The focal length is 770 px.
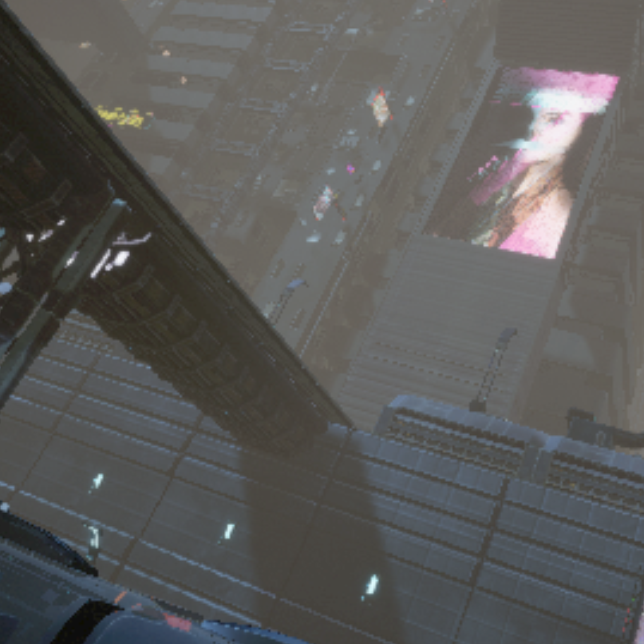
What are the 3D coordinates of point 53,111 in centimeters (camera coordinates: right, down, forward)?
(-515, -420, 1607)

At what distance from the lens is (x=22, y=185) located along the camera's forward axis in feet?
52.5

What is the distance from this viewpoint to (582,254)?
43.9 meters

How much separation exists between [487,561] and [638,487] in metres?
5.39

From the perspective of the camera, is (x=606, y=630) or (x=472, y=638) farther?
(x=472, y=638)

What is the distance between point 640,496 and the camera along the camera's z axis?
23357 millimetres

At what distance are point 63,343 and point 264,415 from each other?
13250 mm

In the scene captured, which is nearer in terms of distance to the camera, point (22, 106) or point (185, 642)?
point (185, 642)

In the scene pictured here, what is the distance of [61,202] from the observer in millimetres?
16390

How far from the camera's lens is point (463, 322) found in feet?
135

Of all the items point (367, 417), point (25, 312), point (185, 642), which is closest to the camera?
point (185, 642)

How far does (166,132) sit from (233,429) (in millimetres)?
33672

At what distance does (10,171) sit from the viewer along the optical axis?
15.7 metres

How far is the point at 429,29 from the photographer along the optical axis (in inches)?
2210

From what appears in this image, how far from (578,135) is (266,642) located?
6427 centimetres

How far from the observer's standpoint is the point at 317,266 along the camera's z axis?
48538mm

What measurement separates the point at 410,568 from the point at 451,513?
2151mm

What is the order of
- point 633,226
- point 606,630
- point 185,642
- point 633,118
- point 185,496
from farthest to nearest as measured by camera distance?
point 633,118 > point 633,226 > point 185,496 > point 606,630 > point 185,642

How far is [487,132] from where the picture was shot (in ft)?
203

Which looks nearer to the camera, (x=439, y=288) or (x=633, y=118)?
(x=439, y=288)

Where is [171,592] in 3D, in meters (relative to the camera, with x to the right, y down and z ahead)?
(-4.81, 9.03, 27.25)

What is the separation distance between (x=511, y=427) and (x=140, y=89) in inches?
1698

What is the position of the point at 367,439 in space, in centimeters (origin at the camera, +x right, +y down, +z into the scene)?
(177, 412, 2738)
